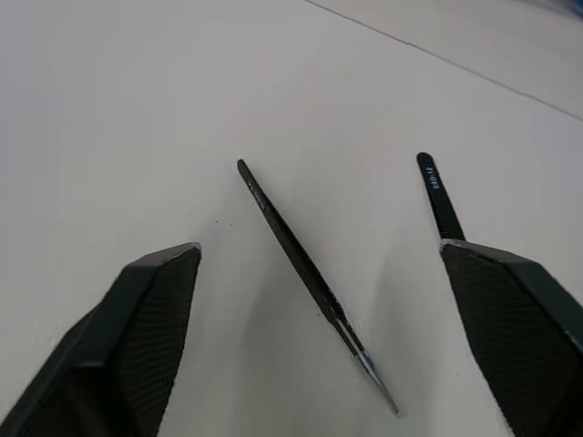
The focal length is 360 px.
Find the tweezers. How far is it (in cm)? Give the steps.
Pixel: (311, 274)
Edges: (237, 162), (398, 413)
Size in pixels = sqrt((398 - 237)^2 + (413 - 162)^2) = 298 px
Physical size ≈ 10.7 cm
Depth = focal length * physical size / size in pixels = 360 * 10.7 / 298 = 12.9 cm
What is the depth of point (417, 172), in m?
0.161
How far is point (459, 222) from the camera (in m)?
0.150
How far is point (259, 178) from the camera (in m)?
0.146
